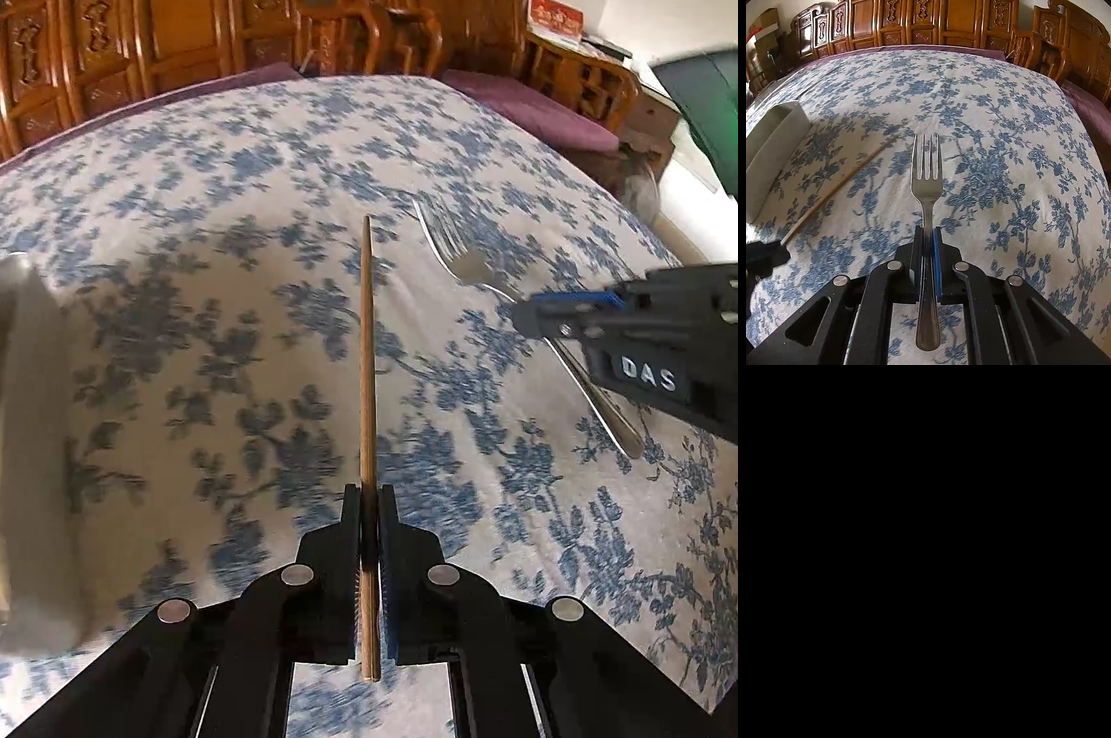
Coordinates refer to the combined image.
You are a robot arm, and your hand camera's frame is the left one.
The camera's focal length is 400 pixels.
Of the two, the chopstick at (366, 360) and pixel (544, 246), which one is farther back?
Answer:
Pixel (544, 246) is further away.
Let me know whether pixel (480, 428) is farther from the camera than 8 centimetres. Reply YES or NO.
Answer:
YES
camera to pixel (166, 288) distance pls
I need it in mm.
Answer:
Somewhere near 215 millimetres.
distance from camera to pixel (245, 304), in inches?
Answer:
Pixel (245, 304) sits about 8.3 inches away.
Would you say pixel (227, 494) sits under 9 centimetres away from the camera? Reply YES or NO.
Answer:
NO
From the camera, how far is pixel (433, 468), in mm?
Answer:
Pixel (433, 468) sits about 166 millimetres away.
